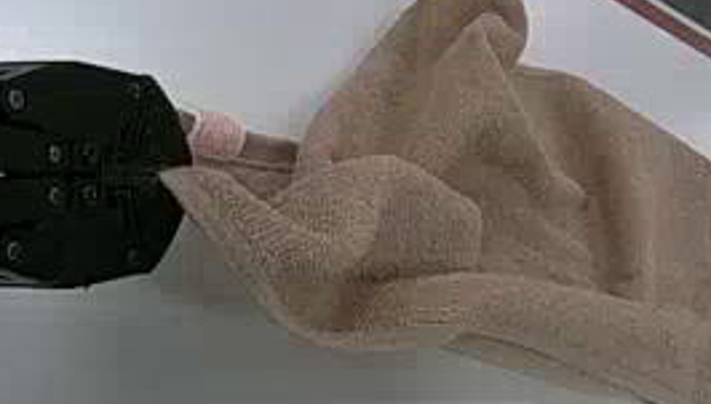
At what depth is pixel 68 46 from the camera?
0.26 m

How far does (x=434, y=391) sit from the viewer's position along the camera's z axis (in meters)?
0.26

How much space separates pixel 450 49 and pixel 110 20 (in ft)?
0.59

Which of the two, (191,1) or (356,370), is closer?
(356,370)

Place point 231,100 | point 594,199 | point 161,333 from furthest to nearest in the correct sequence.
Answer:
point 594,199
point 231,100
point 161,333

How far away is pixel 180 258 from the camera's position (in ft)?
0.80

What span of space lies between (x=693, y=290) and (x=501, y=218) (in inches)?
5.34

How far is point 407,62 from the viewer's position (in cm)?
32.8

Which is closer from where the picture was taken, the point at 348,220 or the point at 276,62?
the point at 348,220

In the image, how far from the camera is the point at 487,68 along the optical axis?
12.36 inches

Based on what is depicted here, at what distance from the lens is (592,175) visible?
354 mm

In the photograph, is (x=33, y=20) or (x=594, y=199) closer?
(x=33, y=20)

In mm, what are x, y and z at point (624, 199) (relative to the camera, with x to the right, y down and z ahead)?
(160, -2, 337)

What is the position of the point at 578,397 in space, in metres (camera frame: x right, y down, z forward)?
(0.113, 0.099, 0.292)

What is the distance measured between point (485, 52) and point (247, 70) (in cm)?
13.0

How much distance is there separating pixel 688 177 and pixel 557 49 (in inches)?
5.96

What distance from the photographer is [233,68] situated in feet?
0.98

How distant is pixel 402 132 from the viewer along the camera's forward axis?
308 mm

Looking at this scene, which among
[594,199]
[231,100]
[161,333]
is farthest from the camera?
[594,199]

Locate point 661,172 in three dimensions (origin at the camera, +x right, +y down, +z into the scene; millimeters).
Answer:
(198, -19, 363)

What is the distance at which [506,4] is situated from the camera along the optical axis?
0.35m

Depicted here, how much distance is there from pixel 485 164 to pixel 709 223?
0.17 meters
